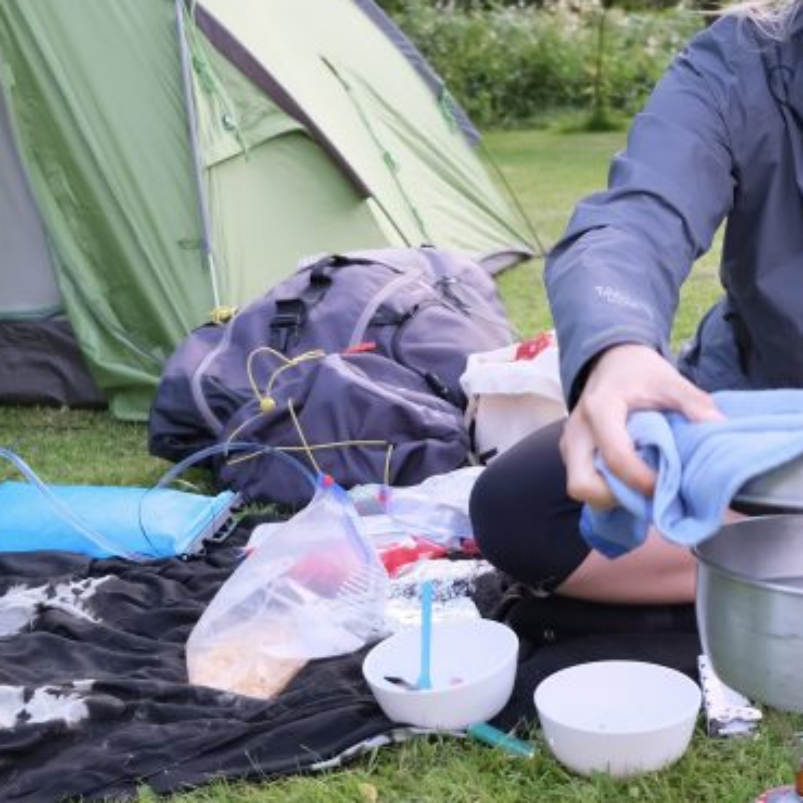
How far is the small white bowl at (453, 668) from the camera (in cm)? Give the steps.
Edge pixels: (362, 669), (518, 669)
Real size ~ 24.9 cm
Size in the image = 518 - 362 = 156 px
Focal length ~ 1600 px
Distance from the camera = focal length * real size / size in the image = 1600 * 24.9 / 156 = 255.4 cm
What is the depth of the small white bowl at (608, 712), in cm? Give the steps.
Edge pixels: (534, 706), (701, 706)
Real size ~ 25.3 cm
Size in the image = 701 - 534 = 167 px
Distance from the camera = focal length * real size / size in the image = 1600 * 25.3 / 167 = 242.4 cm
